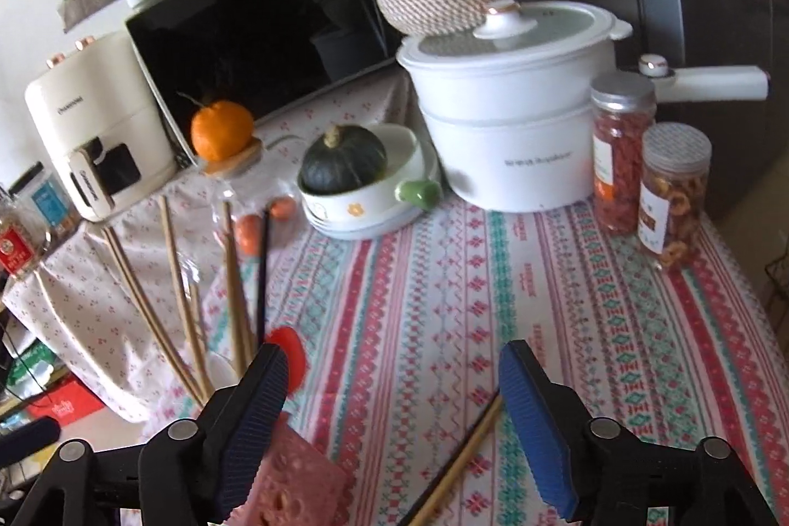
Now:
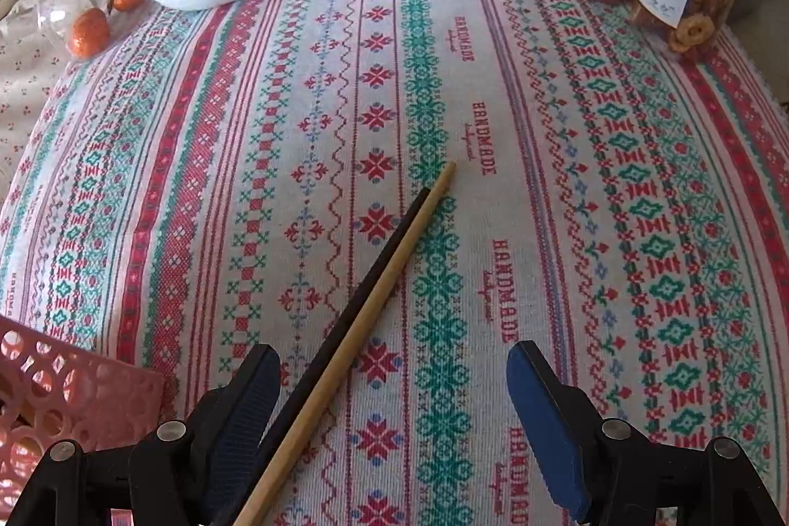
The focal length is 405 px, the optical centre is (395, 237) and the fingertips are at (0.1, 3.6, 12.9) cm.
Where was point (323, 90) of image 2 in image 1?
[446, 316]
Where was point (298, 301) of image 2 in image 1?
[435, 436]
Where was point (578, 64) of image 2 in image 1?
[598, 291]
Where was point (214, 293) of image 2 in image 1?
[383, 431]
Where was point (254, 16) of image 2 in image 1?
[391, 253]
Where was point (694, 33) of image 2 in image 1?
[674, 253]
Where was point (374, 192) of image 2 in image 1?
[478, 379]
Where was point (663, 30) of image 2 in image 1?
[655, 254]
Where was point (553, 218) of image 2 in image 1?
[575, 388]
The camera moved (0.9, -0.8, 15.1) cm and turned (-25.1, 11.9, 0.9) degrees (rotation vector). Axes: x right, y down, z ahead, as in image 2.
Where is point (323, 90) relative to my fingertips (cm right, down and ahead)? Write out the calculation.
In image 1: (446, 316)
Lens distortion: too large to triangulate
Depth by eye ≈ 20.7 cm
Right of the camera ≈ -3.9 cm
Down from the camera ≈ -8.0 cm
From the fingertips = (right, down, depth) − fingertips = (-3.9, -8.0, 20.7) − (0.1, 3.6, 12.9) = (-4.0, -11.6, 7.8) cm
Between the fingers? no
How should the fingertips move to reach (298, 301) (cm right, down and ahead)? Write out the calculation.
In image 1: (435, 436)
Lens distortion: too large to triangulate
Depth by eye ≈ 15.9 cm
Right of the camera = (x − centre x) × depth ÷ focal length = (298 − 395) × 15.9 ÷ 405 = -3.8 cm
Down from the camera = (y − centre y) × depth ÷ focal length = (301 − 237) × 15.9 ÷ 405 = 2.5 cm
From the fingertips = (right, down, depth) − fingertips = (-3.8, 2.5, 15.9) − (0.1, 3.6, 12.9) = (-3.9, -1.1, 3.0) cm
Between the fingers? no
